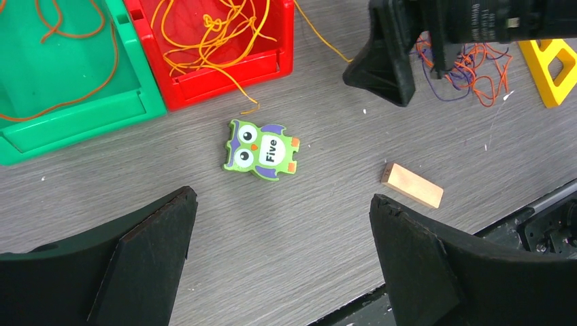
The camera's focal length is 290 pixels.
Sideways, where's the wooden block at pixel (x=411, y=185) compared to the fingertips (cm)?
My estimate is 14.3 centimeters to the right.
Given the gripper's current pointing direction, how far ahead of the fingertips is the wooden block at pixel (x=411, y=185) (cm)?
The wooden block at pixel (x=411, y=185): 11.2 centimeters.
